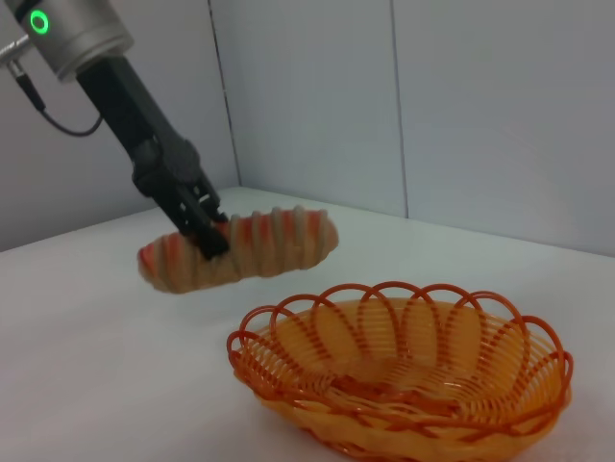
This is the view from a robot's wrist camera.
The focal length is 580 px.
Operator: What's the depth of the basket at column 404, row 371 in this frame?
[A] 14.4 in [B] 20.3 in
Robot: [A]
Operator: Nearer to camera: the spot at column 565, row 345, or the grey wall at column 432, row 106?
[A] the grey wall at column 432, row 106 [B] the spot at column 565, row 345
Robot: [B]
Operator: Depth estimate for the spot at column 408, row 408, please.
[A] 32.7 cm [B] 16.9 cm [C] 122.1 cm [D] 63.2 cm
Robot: [A]
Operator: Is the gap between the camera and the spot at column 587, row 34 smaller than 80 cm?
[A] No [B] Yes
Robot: [B]
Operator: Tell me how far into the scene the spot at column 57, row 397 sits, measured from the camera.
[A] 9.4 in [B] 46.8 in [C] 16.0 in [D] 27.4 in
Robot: [C]
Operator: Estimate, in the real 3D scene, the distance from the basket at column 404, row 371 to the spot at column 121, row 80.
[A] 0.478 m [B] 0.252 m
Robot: [B]
